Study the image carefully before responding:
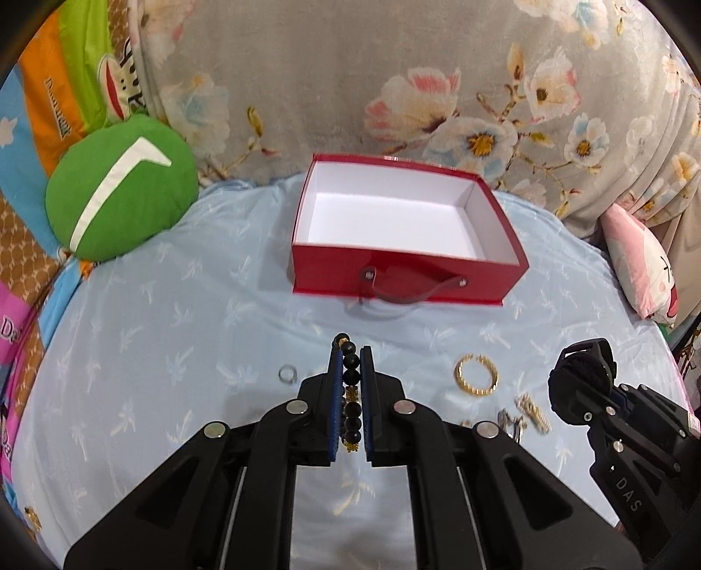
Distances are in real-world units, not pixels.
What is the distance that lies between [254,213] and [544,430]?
0.58m

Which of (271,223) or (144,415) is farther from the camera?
(271,223)

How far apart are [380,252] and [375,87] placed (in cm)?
33.1

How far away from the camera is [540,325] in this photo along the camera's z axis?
36.4 cm

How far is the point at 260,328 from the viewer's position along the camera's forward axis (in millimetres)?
320

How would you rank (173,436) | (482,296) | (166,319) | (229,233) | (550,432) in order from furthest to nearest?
1. (229,233)
2. (482,296)
3. (166,319)
4. (550,432)
5. (173,436)

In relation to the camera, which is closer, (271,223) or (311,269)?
(311,269)

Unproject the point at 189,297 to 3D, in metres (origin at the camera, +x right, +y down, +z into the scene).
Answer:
(-0.231, 0.017, 0.340)

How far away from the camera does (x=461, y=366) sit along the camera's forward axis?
0.995 feet

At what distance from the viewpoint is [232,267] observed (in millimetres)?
391

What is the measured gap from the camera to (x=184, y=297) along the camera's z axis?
33.9 cm

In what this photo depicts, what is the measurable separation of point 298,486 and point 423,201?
524 millimetres

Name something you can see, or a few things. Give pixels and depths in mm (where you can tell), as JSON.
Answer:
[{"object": "open red box", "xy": [407, 266], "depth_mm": 324}, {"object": "pink cushion", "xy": [641, 262]}, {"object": "green round cushion", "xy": [119, 202]}, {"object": "light blue sheet", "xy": [175, 329], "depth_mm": 301}, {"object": "black bead bracelet", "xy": [351, 394]}, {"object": "silver ring", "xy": [287, 375]}]

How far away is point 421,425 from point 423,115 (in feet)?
1.77

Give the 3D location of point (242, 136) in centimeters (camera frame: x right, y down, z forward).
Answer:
(-22.1, -30.6, 46.5)

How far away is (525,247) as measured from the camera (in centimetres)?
49.6

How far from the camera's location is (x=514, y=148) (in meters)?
0.48

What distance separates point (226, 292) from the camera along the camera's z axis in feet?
1.16
